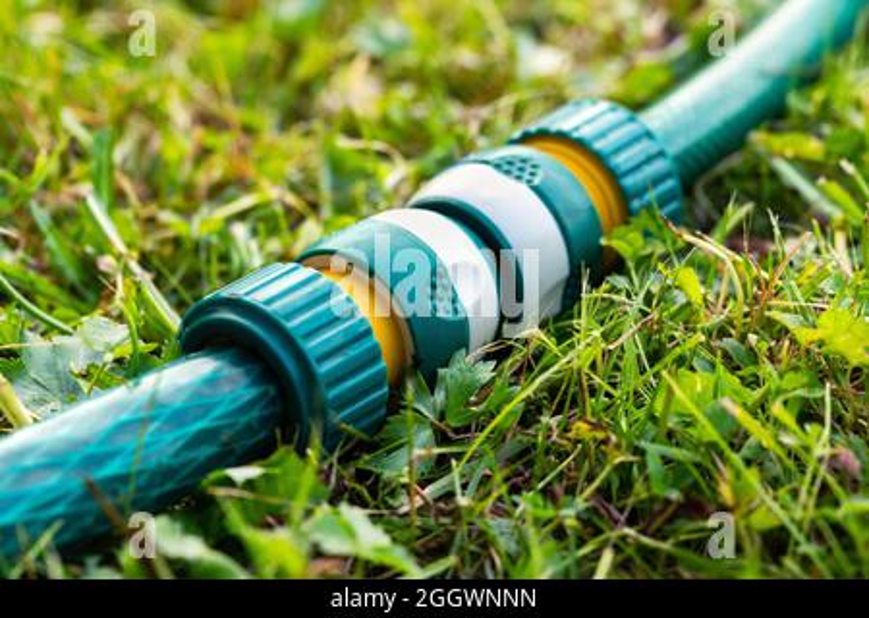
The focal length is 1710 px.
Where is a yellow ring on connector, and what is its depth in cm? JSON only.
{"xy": [377, 319], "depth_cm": 31.8}
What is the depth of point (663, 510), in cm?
30.4
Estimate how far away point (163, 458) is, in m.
0.295
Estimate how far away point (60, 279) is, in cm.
38.5
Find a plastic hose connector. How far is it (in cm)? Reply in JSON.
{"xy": [300, 348], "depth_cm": 30.3}
